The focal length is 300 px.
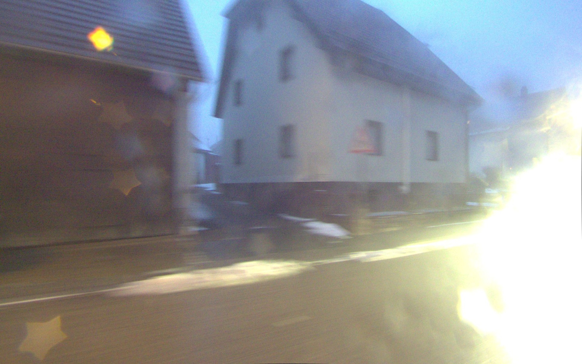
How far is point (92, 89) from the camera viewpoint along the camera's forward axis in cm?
667

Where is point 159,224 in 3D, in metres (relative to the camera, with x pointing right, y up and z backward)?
(-3.36, -0.97, -7.49)

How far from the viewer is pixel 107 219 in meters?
6.90

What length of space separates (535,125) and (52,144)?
4216 cm

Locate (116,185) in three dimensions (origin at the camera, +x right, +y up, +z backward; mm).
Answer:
(-4148, -36, -6990)

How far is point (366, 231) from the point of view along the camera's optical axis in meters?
8.66

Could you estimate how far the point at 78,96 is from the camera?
260 inches

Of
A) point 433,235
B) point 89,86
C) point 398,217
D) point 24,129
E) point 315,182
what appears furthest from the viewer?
point 315,182

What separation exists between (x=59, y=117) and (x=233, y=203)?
260 inches

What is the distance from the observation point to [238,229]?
8.05m

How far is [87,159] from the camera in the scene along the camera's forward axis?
667 cm

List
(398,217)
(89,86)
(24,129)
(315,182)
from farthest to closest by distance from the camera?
(315,182), (398,217), (89,86), (24,129)

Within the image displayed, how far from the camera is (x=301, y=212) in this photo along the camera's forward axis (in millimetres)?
10674

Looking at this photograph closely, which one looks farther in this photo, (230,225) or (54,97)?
(230,225)

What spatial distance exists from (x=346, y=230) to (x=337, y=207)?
149 centimetres

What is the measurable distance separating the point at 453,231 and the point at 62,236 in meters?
9.74

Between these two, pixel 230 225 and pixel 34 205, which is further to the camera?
pixel 230 225

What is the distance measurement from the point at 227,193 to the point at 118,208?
26.9ft

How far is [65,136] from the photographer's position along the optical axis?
647 centimetres

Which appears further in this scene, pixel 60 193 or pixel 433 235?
pixel 433 235

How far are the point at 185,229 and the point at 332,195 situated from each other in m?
4.60

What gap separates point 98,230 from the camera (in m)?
6.79

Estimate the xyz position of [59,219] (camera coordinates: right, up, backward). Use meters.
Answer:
(-5.03, -0.73, -6.43)
